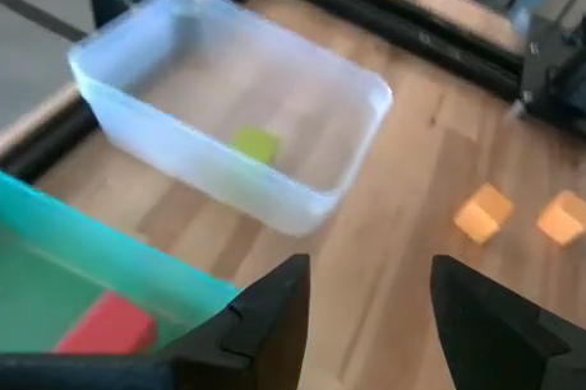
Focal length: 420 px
The distance separating the teal plastic bin at (x=44, y=246) from the fingertips is 224 millimetres.
For the jaws to point directly at the red block at (x=107, y=324), the camera frame direction is down.
The remaining forward travel before the fingers are even with the red block at (x=107, y=324) is 73 millimetres.
